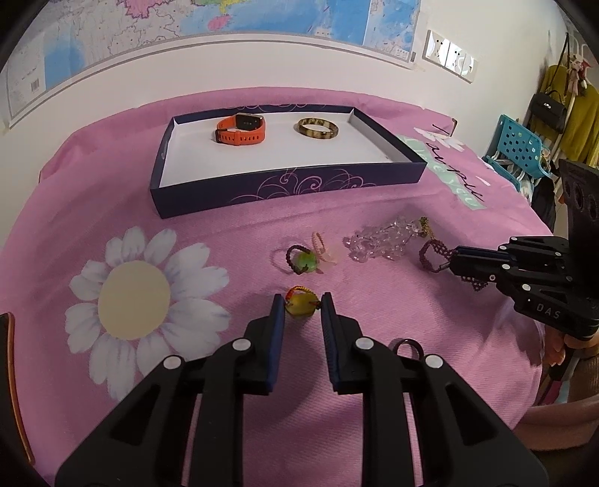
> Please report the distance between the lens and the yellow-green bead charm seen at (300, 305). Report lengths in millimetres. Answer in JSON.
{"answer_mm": 124}
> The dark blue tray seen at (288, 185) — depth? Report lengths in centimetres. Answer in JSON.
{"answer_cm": 20.3}
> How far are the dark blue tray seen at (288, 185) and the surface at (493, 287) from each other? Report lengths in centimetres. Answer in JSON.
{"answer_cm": 22.9}
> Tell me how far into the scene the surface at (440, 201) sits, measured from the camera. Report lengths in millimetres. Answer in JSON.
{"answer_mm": 249}
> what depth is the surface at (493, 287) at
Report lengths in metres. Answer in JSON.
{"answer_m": 0.168}
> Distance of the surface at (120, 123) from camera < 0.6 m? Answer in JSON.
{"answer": true}
